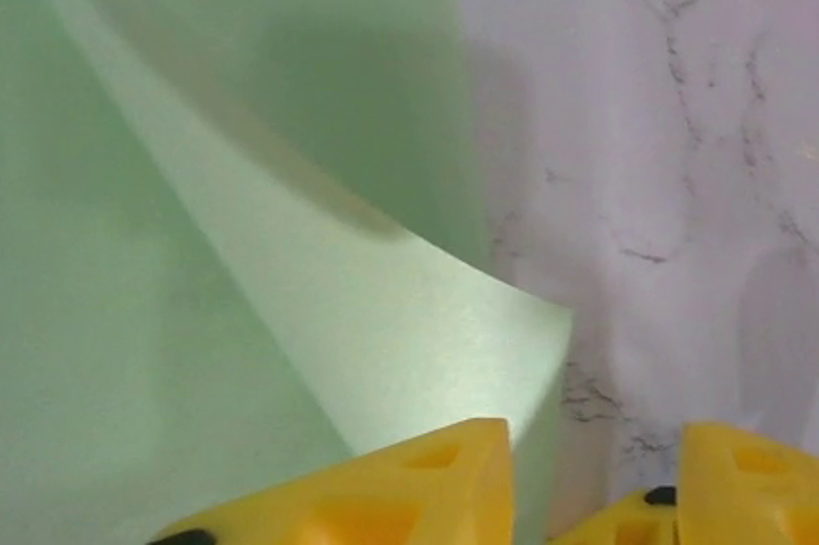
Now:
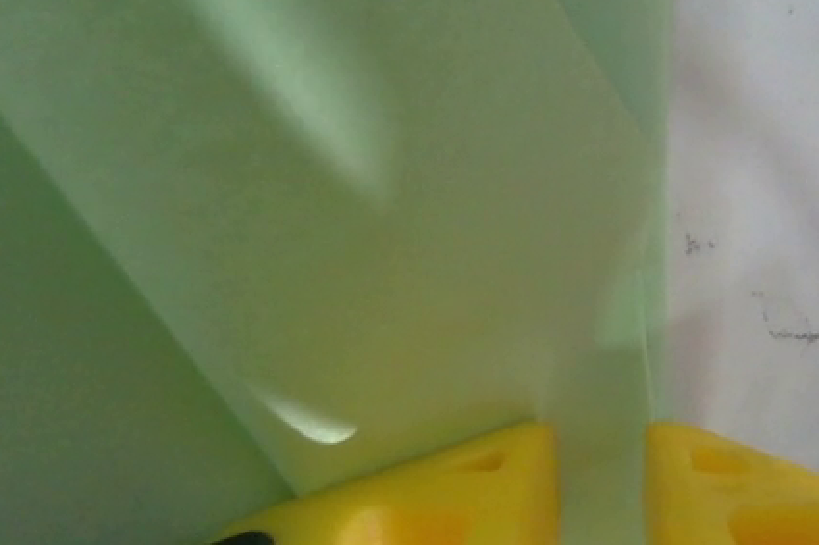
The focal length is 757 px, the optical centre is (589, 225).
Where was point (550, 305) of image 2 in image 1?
[458, 196]
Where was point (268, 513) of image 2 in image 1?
on the gripper
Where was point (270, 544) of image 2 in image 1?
on the gripper
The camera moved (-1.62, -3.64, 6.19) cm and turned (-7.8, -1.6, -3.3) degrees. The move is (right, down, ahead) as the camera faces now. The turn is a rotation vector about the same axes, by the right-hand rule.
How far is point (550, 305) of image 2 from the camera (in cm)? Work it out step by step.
Same point in image 1: (458, 196)
Lens distortion: small
With the camera's turn undone = (458, 196) rotated by (7.8, 1.6, 3.3) degrees = (483, 85)
Disparity in y = 85 − 305 = -220 px
Pixels from centre = 85 − 225 = -140 px
Depth = (focal length × move down − pixels from centre × move ahead) / disparity = (757 × (-3.64) − (-140) × 6.19) / (-220) = (-2755.48 − (-866.6)) / (-220) = -1888.88 / (-220) = 8.6 cm
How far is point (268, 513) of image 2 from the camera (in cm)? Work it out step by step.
Same point in image 1: it moves with the camera, so can't triangulate
Estimated depth ≈ 6.7 cm
